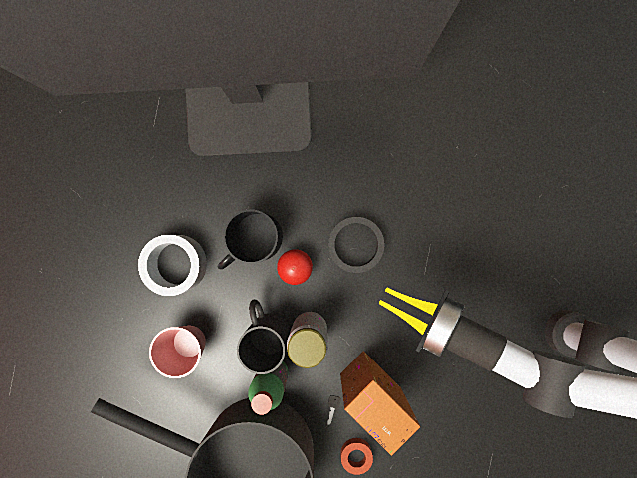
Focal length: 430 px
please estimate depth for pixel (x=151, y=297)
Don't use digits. seven hundred eighty-seven millimetres
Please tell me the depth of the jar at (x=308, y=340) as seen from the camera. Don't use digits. six hundred forty-one millimetres
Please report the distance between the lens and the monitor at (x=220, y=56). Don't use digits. five hundred fifty millimetres
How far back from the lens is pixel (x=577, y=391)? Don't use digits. five hundred twenty-two millimetres
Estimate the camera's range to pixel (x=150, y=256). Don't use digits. seven hundred forty-nine millimetres
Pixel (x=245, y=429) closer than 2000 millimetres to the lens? yes
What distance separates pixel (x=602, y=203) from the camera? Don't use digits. seven hundred seventy-five millimetres
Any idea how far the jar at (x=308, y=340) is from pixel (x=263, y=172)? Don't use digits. three hundred fifteen millimetres
